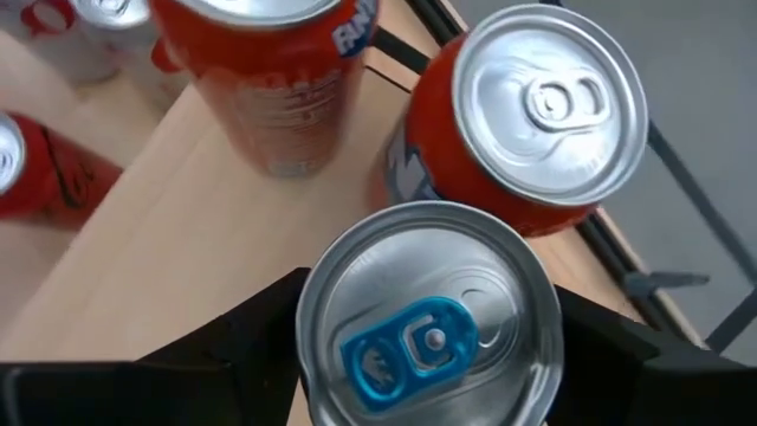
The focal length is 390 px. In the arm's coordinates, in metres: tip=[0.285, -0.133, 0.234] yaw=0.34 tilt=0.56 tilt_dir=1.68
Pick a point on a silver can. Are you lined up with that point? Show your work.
Silver can: at (429, 326)
Where the gripper would land: (412, 280)
Gap right in the image ~ -0.003 m
Gap up in the image ~ -0.009 m
Image right, in the arm's axes = (cos(yaw), sin(yaw)) = (cos(0.34), sin(0.34)) = (0.943, 0.333)
Image up, in the arm's axes = (-sin(yaw), cos(yaw)) = (-0.333, 0.943)
Move = gap right * image right + gap up * image up = -0.003 * (0.943, 0.333) + (-0.009) * (-0.333, 0.943) = (0.000, -0.009) m
Target = tip + move = (0.285, -0.133) + (0.000, -0.009) = (0.285, -0.142) m
Length of the move = sqrt(0.000**2 + (-0.009)**2) = 0.009 m
Lined up (within 0.02 m)? 0.009 < 0.02, so yes
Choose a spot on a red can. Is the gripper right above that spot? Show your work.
Red can: at (59, 179)
Where the gripper would land: (412, 280)
Gap right in the image ~ -0.183 m
Gap up in the image ~ 0.061 m
Image right, in the arm's axes = (cos(yaw), sin(yaw)) = (cos(0.34), sin(0.34)) = (0.943, 0.333)
Image up, in the arm's axes = (-sin(yaw), cos(yaw)) = (-0.333, 0.943)
Move = gap right * image right + gap up * image up = -0.183 * (0.943, 0.333) + 0.061 * (-0.333, 0.943) = (-0.193, -0.003) m
Target = tip + move = (0.285, -0.133) + (-0.193, -0.003) = (0.092, -0.136) m
Length of the move = sqrt((-0.193)**2 + (-0.003)**2) = 0.193 m
Lined up (within 0.02 m)? 0.193 >= 0.02, so no
